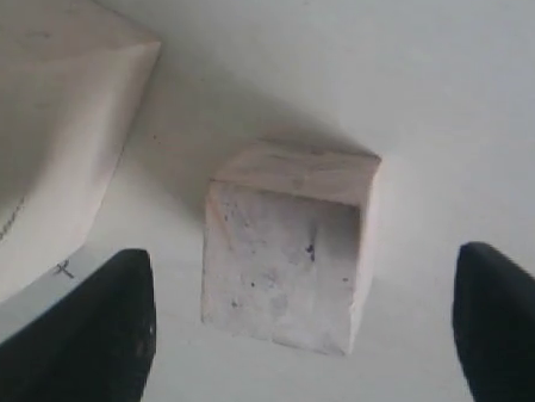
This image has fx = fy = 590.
Prompt: Seen from the camera, is the motion right or left when the hand shifts sideways from where the small pale wooden cube near x=287, y=239 is to where the large pale wooden cube near x=32, y=74 is?
A) left
B) right
Response: A) left

Prompt: If the large pale wooden cube near x=32, y=74 is struck on the side facing away from the small pale wooden cube near x=287, y=239, which way does it get knocked from the camera's view, right or left?
A) right
B) left
Response: A) right

